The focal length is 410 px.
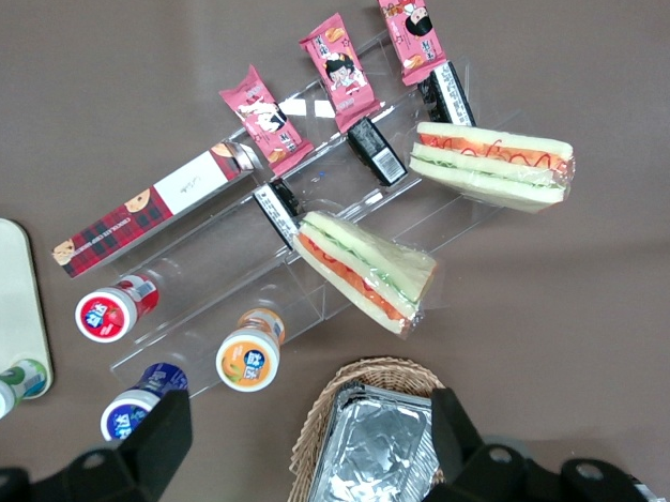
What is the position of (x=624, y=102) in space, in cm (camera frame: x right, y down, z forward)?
(39.2, -20.2, 54.8)

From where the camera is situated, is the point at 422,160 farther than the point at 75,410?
No

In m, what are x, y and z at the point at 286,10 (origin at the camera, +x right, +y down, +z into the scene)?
(-0.063, -0.311, 0.528)

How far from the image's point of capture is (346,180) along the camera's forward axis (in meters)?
0.564

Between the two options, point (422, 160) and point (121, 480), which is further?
point (422, 160)

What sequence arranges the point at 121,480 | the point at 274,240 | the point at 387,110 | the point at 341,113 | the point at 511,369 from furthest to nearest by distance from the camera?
the point at 511,369, the point at 274,240, the point at 387,110, the point at 341,113, the point at 121,480

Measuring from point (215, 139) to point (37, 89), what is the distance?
0.787 feet

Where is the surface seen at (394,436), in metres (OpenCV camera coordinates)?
(0.083, 0.257, 0.569)

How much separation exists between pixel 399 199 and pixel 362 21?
9.28 inches

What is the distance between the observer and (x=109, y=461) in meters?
0.097

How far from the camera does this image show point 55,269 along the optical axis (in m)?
0.585

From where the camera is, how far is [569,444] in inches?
25.02

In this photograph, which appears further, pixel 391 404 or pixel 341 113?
pixel 391 404

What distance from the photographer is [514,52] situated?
537 millimetres

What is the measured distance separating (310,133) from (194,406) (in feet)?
1.432

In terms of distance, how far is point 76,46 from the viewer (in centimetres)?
53.5

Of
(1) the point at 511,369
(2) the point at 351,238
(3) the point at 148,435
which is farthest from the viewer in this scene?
(1) the point at 511,369

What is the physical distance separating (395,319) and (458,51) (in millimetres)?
393

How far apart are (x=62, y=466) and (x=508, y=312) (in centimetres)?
71.9

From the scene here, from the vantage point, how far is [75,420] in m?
0.624

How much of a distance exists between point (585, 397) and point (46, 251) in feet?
2.701

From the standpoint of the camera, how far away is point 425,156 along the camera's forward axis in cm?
39.8

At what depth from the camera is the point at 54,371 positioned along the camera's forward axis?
0.611m
